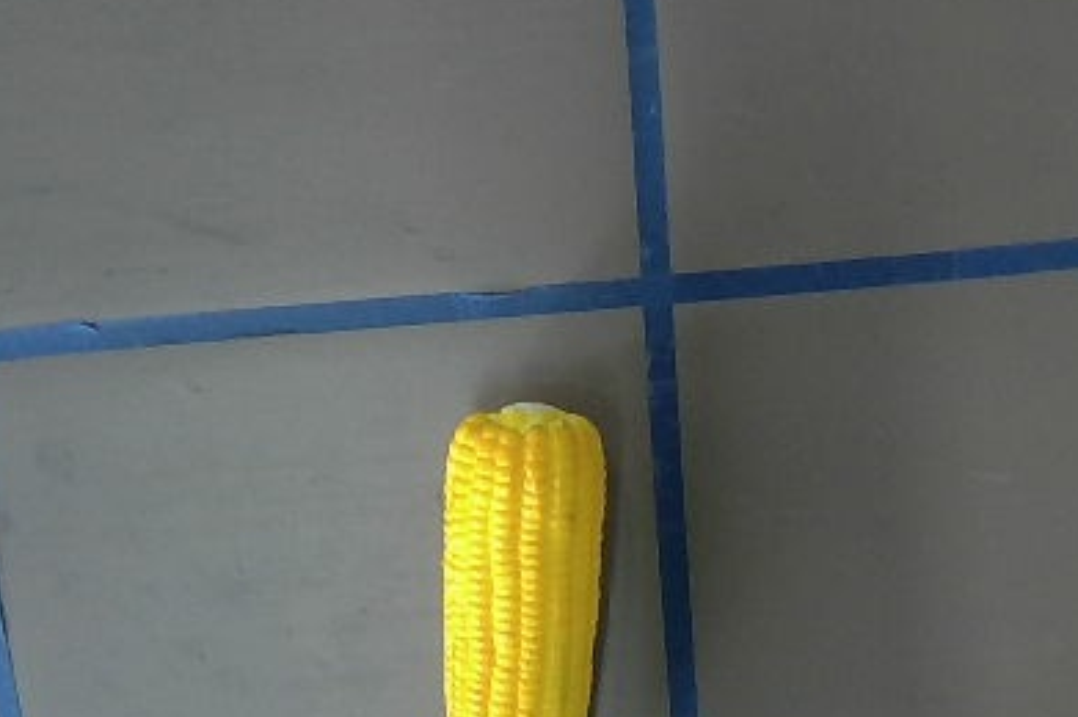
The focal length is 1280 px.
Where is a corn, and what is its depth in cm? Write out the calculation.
Pixel: (527, 459)
Opposite edges: (445, 667), (591, 667)
Size in pixels = 591 - 445 = 146 px
Actual size ≈ 4.7 cm
Distance = focal length × actual size / size in pixels = 1280 × 4.7 / 146 = 41.2 cm
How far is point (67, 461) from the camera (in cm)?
43.6
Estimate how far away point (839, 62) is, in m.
0.41
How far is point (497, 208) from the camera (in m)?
0.42
